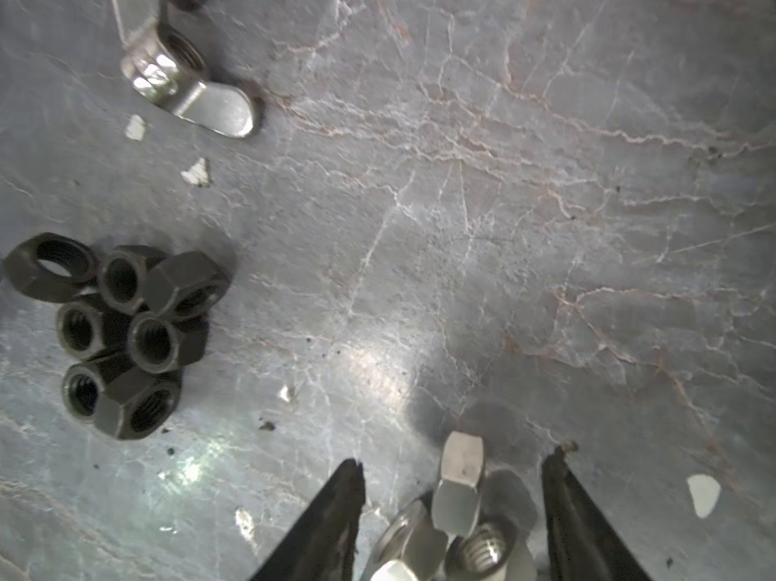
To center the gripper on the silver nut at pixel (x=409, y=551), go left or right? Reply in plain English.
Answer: The lateral correction needed for the silver nut at pixel (x=409, y=551) is to the left.
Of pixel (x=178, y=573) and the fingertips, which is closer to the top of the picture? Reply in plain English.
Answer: The fingertips are closer to the top edge than pixel (x=178, y=573).
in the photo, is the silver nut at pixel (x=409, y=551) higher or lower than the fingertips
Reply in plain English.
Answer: In the photo, the silver nut at pixel (x=409, y=551) appears lower than the fingertips.
